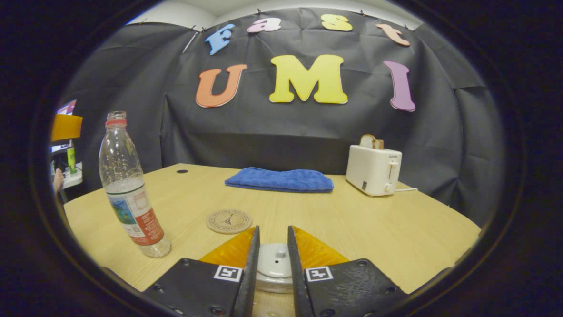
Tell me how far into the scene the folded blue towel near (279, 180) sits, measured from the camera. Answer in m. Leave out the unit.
0.529
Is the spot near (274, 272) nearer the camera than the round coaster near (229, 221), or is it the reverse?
spot near (274, 272)
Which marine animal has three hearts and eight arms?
The octopus
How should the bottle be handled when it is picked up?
It should be gripped gently around its body and kept upright so that it is neither crushed nor tipped over.
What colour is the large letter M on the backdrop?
Yellow
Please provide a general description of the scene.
The photograph shows a light wooden table with several household items arranged on it, viewed from between the fingers of a gripper. Behind the table hangs a dark backdrop decorated with large, colourful letters.
